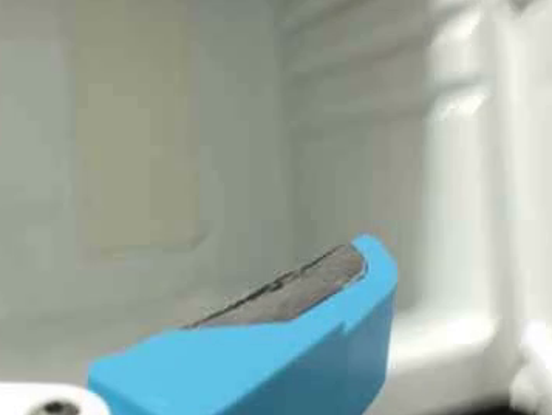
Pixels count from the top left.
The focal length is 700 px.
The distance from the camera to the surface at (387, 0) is 449 mm.
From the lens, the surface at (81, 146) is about 552 mm away.
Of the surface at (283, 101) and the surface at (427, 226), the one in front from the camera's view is the surface at (427, 226).
